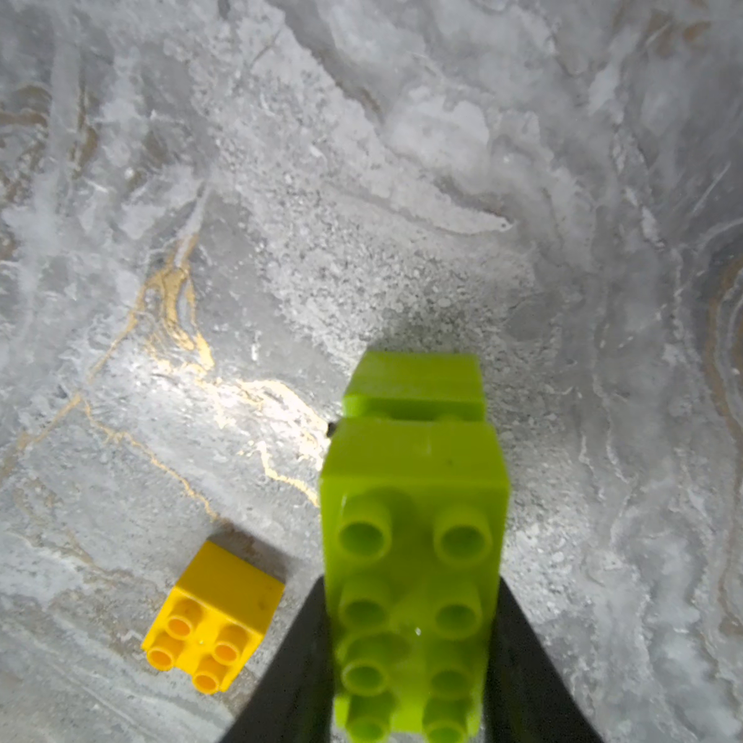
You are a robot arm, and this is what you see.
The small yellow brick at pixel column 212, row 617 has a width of 3 cm.
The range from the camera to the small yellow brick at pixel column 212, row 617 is 13 cm.
